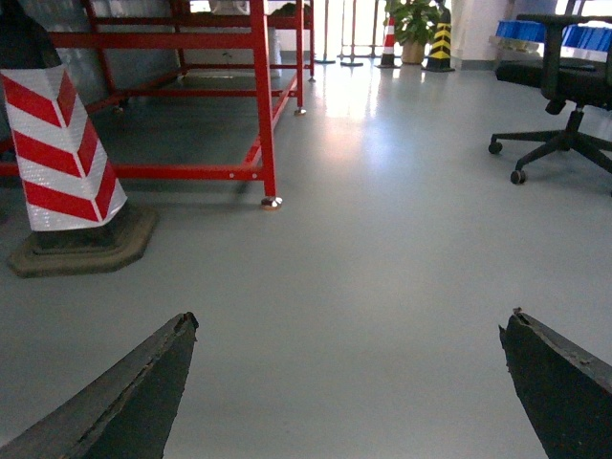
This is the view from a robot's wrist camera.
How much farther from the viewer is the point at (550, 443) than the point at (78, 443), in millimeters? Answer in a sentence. The additional distance from the camera to the point at (550, 443), beyond the point at (78, 443), is 21 mm.
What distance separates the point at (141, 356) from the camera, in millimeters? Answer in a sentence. The point at (141, 356) is at a depth of 83 mm.
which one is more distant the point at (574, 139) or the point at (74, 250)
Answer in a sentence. Depth comparison of the point at (574, 139) and the point at (74, 250): the farther is the point at (574, 139).
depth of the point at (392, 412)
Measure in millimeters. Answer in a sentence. The point at (392, 412) appears at a camera distance of 723 mm.
